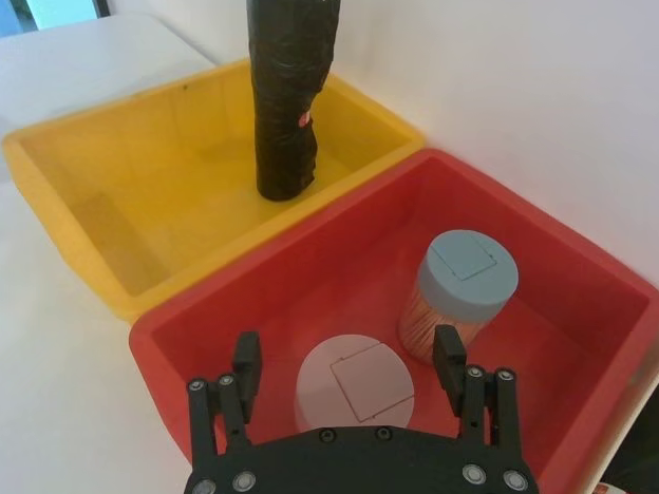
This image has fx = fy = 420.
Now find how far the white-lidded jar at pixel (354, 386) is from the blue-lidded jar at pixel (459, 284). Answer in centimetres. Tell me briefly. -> ~7.9 cm
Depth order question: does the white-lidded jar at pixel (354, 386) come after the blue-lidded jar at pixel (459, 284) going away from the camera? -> No.
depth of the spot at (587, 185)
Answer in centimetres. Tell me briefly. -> The camera is 27.0 cm from the spot at (587, 185).
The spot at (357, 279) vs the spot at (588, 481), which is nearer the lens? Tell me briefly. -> That's the spot at (588, 481).
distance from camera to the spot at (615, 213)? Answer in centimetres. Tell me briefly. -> That's 26.4 cm.
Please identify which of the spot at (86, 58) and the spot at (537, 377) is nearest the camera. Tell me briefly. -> The spot at (537, 377) is in front.
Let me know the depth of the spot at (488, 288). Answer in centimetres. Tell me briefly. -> Its depth is about 21.5 cm.
